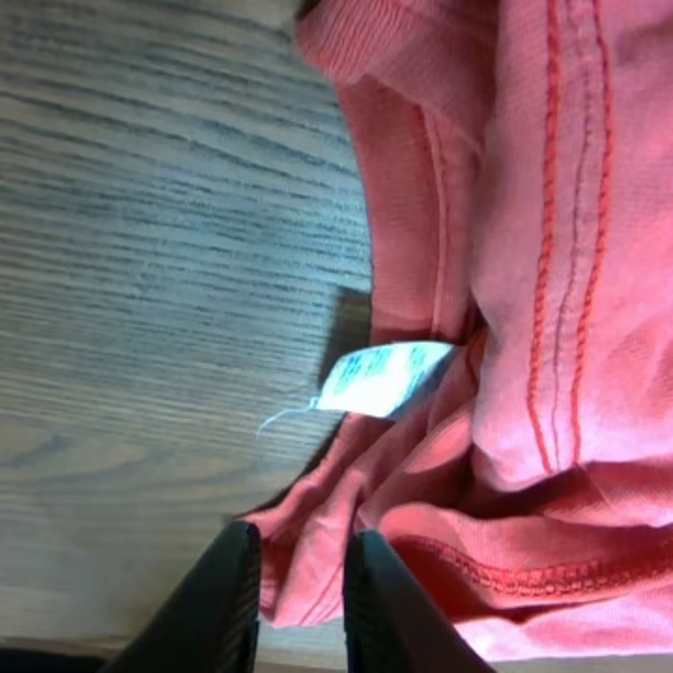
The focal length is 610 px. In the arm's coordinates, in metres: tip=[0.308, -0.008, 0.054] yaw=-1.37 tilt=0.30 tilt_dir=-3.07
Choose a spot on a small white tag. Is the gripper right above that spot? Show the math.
Small white tag: at (386, 374)
Spot straight below the gripper: (314, 296)
Gap right in the image: about 0.018 m
Gap up in the image: about -0.021 m
Image right, in the arm's axes = (cos(yaw), sin(yaw)) = (cos(-1.37), sin(-1.37)) = (0.199, -0.980)
Image up, in the arm's axes = (-sin(yaw), cos(yaw)) = (0.980, 0.199)
Move = gap right * image right + gap up * image up = 0.018 * (0.199, -0.980) + (-0.021) * (0.980, 0.199) = (-0.017, -0.022) m
Goal = tip + move = (0.308, -0.008) + (-0.017, -0.022) = (0.291, -0.030) m
Length of the move = sqrt((-0.017)^2 + (-0.022)^2) = 0.028 m
Lined up (within 0.02 m)? 0.028 >= 0.02, so no
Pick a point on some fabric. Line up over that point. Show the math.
Fabric: at (630, 156)
Spot straight below the gripper: (314, 296)
Gap right in the image: about 0.047 m
Gap up in the image: about 0.049 m
Image right, in the arm's axes = (cos(yaw), sin(yaw)) = (cos(-1.37), sin(-1.37)) = (0.199, -0.980)
Image up, in the arm's axes = (-sin(yaw), cos(yaw)) = (0.980, 0.199)
Move = gap right * image right + gap up * image up = 0.047 * (0.199, -0.980) + 0.049 * (0.980, 0.199) = (0.057, -0.036) m
Goal = tip + move = (0.308, -0.008) + (0.057, -0.036) = (0.365, -0.044) m
Length of the move = sqrt(0.057^2 + (-0.036)^2) = 0.067 m
Lined up to begin with (within 0.02 m)? 0.067 >= 0.02, so no
